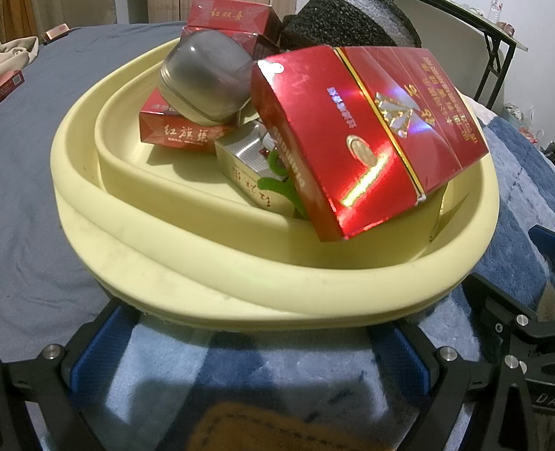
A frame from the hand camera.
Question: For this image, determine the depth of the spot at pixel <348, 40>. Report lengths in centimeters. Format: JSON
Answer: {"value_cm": 9.9}

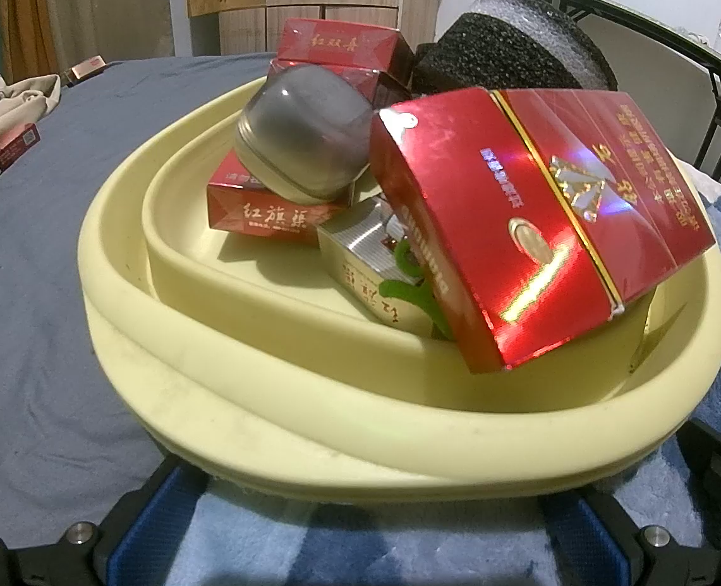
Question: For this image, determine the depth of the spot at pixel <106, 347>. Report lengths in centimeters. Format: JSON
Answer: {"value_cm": 8.6}

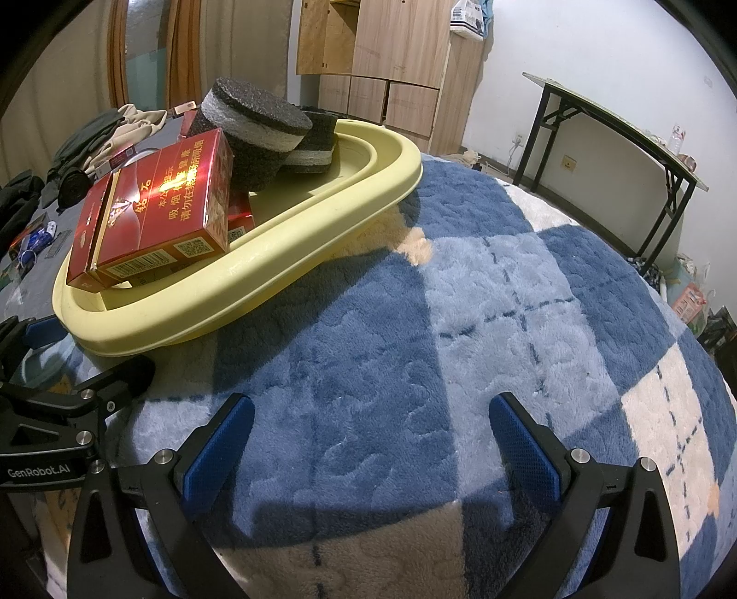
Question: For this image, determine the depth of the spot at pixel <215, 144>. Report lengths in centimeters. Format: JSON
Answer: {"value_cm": 9.6}

